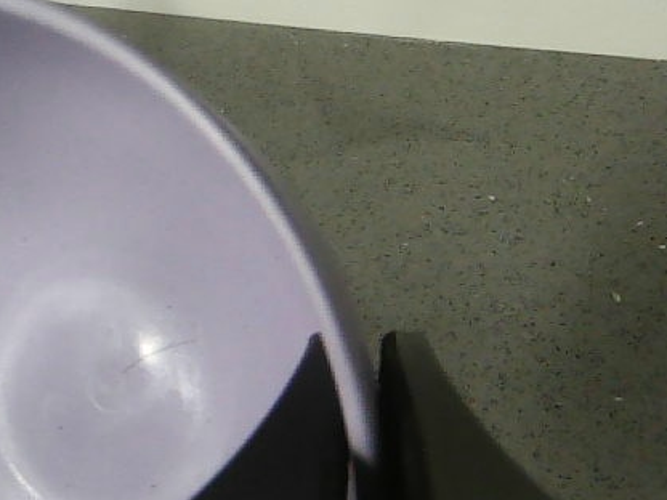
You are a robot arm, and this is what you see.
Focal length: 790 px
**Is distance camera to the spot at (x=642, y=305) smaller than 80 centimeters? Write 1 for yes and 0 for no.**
1

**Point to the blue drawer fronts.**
not visible

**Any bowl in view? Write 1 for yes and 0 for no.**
1

